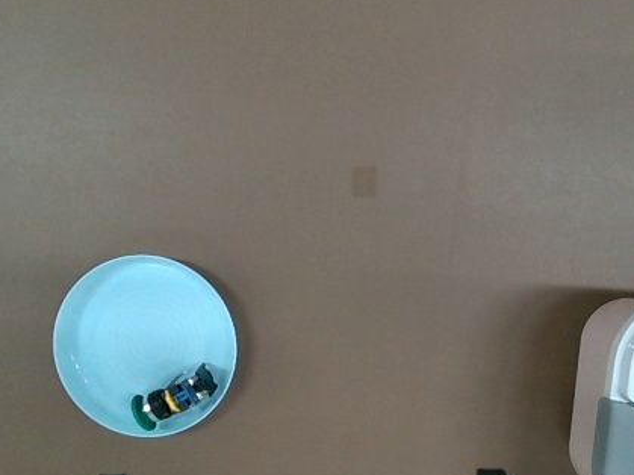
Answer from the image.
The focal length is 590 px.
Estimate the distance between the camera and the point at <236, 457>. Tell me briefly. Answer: About 23.7 inches from the camera.
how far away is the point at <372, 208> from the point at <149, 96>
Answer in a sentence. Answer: I get 9.8 inches.
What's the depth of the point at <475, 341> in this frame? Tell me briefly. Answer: Estimated at 22.9 inches.
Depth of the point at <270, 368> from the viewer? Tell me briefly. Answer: Roughly 23.5 inches from the viewpoint.
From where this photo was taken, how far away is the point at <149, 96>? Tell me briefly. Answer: Somewhere near 23.4 inches.
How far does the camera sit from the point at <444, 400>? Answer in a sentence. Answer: I'd say 23.1 inches.
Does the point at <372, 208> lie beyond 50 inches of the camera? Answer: No.
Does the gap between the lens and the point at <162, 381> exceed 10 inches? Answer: Yes.
